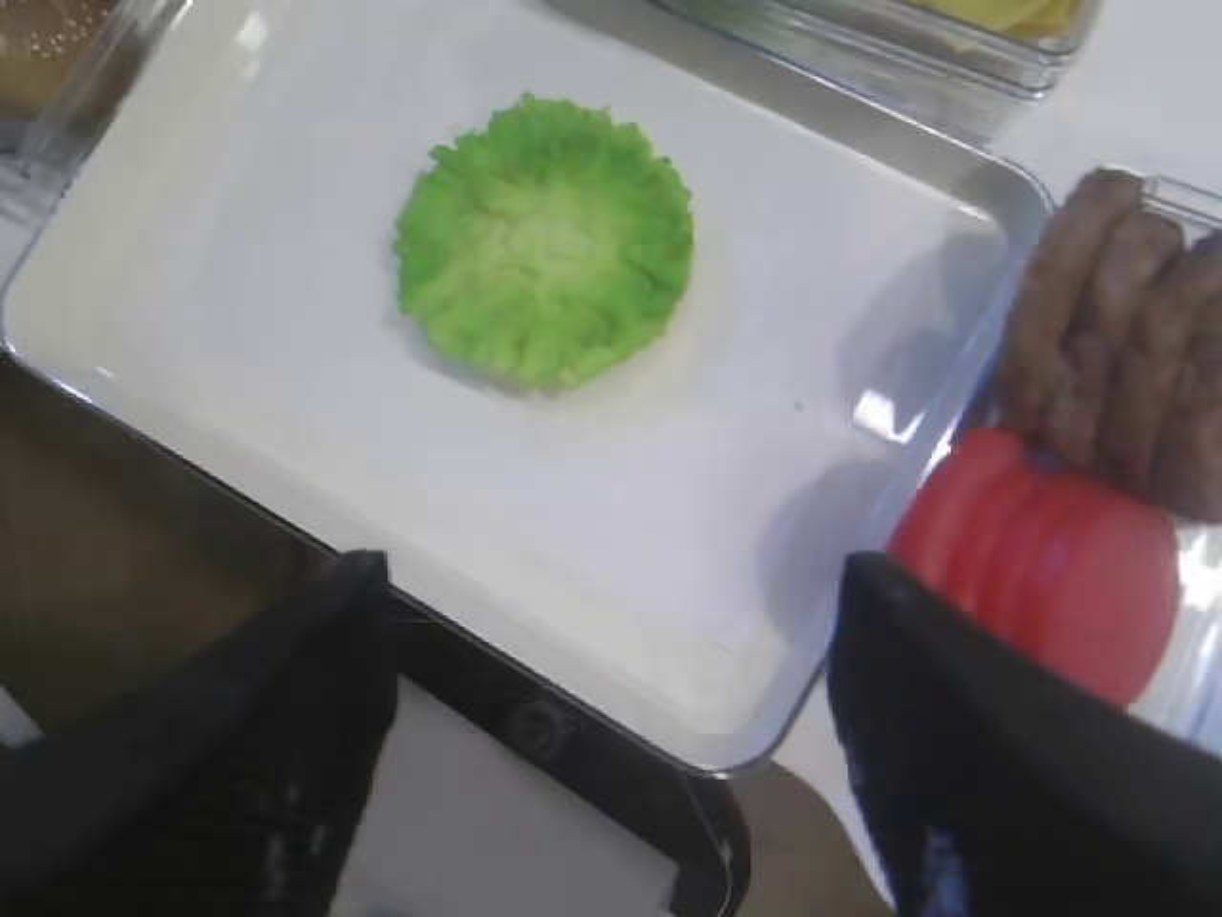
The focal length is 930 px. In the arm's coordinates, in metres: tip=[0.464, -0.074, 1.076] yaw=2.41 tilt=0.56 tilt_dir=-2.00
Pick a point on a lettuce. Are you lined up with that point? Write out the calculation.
Lettuce: at (545, 247)
Going straight down, the gripper lands at: (726, 589)
Error right in the picture ≈ -0.069 m
Error up in the picture ≈ 0.133 m
Picture right, in the arm's axes = (cos(yaw), sin(yaw)) = (cos(2.41), sin(2.41)) = (-0.744, 0.668)
Picture up, in the arm's axes = (-sin(yaw), cos(yaw)) = (-0.668, -0.744)
Move = error right · picture right + error up · picture up = -0.069 · (-0.744, 0.668) + 0.133 · (-0.668, -0.744) = (-0.038, -0.145) m
Target = tip + move = (0.464, -0.074) + (-0.038, -0.145) = (0.426, -0.219) m
Distance to move = √((-0.038)² + (-0.145)²) = 0.150 m
Lined up (within 0.02 m)? 0.150 ≥ 0.02, so no
